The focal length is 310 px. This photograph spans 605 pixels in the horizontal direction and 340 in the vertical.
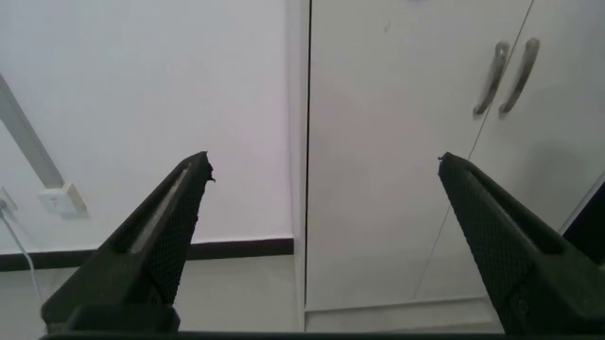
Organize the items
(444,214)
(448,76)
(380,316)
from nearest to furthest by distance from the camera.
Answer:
(448,76) < (444,214) < (380,316)

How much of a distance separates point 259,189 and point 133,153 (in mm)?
292

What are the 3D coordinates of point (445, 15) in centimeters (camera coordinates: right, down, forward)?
(15.7, -16.9, 32.4)

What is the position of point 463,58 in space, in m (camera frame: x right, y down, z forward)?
(0.192, -0.135, 0.353)

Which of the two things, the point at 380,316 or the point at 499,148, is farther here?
the point at 380,316

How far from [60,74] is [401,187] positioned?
0.645 metres

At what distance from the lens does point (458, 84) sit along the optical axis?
372 millimetres

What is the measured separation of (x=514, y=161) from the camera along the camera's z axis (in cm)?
45.2

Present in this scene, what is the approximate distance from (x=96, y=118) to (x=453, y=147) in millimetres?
664

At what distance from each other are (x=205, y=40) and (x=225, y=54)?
4.2 centimetres

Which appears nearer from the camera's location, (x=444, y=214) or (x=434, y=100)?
(x=434, y=100)

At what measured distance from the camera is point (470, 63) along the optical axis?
1.175ft

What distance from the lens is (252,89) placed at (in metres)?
0.621

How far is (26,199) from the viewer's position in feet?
2.365

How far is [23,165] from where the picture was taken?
670 millimetres

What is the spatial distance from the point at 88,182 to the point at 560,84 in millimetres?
892

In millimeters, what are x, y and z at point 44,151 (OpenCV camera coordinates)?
(-542, -49, 654)

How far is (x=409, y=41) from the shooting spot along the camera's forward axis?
335 millimetres

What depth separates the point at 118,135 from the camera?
651 millimetres

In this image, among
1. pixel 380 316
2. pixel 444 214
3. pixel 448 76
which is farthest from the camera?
pixel 380 316

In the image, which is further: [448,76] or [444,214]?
[444,214]

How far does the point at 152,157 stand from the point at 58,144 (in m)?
0.190

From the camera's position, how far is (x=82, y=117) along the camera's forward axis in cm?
62.2
